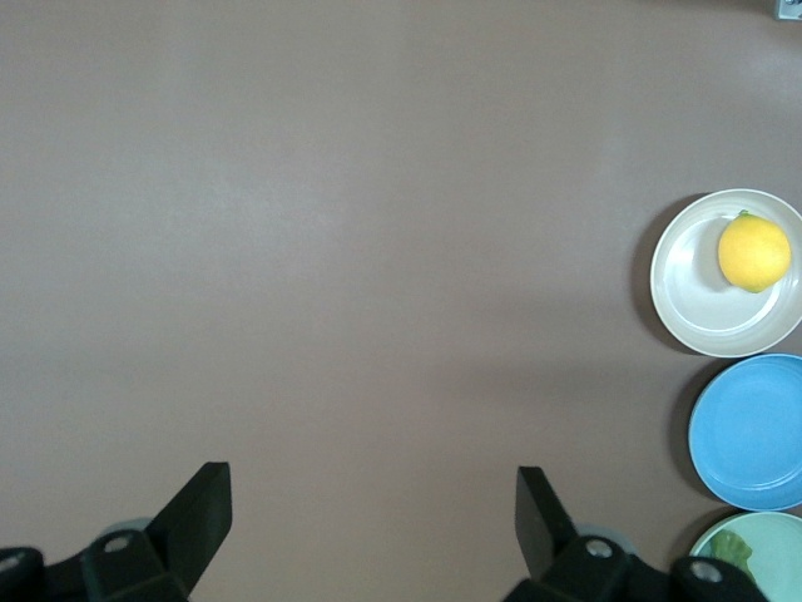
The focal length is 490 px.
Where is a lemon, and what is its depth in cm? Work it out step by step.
Location: (753, 245)
Edges: (737, 286), (770, 221)
Span in pixels = √((770 - 737)² + (286 - 221)²) = 73 px
True span ≈ 7.7 cm
Depth = focal length · true span / span in pixels = 490 · 7.7 / 73 = 51.7 cm
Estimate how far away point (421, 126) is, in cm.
56.6
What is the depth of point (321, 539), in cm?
61.5
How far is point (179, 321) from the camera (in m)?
0.59
